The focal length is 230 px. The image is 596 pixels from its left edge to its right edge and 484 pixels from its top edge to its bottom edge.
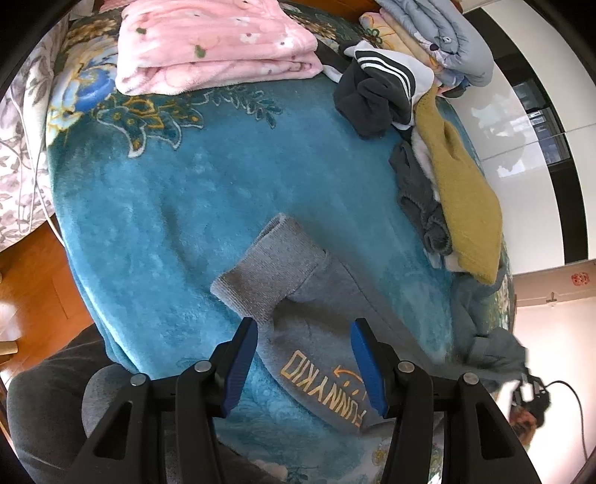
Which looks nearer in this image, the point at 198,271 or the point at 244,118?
the point at 198,271

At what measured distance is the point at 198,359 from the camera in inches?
6.48

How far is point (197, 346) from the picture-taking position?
0.547 ft

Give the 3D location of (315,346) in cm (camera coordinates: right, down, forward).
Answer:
(1.4, 8.9, 22.0)

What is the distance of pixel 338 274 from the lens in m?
0.239

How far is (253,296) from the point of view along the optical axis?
18.8 centimetres

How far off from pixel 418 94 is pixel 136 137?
1.555ft

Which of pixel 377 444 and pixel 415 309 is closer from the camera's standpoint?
pixel 377 444

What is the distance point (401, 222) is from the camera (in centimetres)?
36.0

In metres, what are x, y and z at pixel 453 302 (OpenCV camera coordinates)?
(0.346, 0.100, 0.429)

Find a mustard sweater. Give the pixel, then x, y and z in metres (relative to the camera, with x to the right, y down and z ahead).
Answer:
[466,201], at (0.272, -0.095, 0.297)

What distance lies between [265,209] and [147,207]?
114 millimetres

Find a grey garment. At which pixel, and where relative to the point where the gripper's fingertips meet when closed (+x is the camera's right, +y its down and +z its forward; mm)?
[298, 298], offset (-3, 3, 87)

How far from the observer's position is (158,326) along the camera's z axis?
152 mm

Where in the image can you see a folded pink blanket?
(212, 48)

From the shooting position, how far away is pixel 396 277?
32.4 centimetres

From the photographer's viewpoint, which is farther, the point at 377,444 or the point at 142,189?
the point at 377,444

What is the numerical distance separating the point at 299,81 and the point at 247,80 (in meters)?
0.111

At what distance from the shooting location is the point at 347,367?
235 millimetres

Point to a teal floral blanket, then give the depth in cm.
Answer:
[157, 209], 16.2 cm

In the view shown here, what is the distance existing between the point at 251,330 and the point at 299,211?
0.166 m
